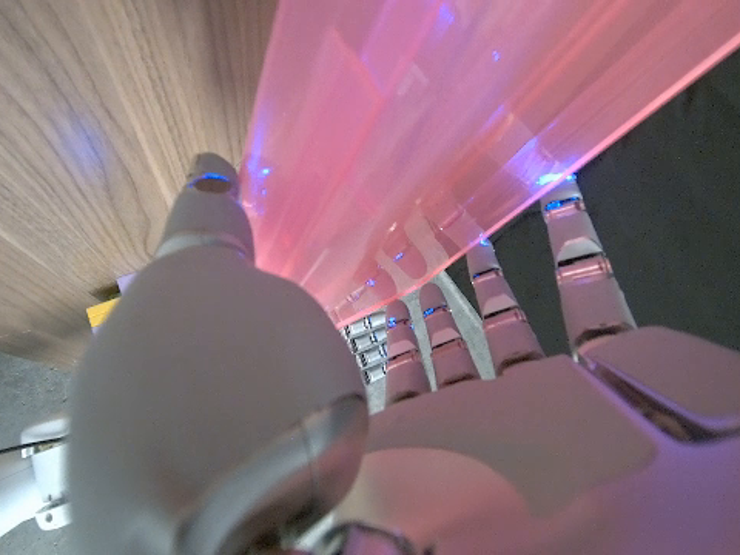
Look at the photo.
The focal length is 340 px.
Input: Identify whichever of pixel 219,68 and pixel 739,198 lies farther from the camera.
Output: pixel 739,198
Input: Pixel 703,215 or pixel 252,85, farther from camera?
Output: pixel 703,215
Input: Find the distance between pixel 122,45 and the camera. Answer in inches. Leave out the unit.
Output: 7.1
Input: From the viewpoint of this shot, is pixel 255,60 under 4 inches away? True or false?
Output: false
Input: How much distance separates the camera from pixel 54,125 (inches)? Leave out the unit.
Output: 7.8
